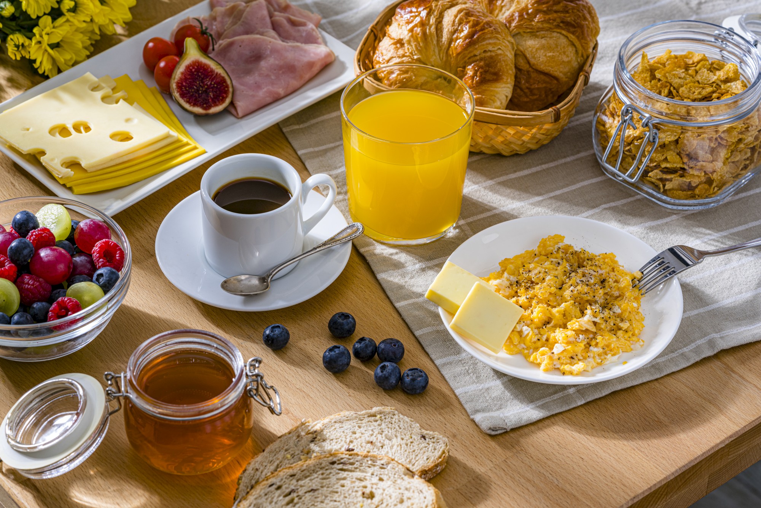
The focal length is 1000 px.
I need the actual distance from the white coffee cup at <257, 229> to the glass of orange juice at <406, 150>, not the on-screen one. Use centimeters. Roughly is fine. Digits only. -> 11
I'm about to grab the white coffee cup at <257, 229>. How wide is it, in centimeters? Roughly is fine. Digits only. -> 8
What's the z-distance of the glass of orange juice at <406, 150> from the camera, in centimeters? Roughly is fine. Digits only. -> 63
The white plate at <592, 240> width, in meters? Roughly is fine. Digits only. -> 0.16
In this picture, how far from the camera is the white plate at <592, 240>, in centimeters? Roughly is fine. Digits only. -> 67
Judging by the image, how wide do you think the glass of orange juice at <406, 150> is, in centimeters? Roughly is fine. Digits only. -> 8
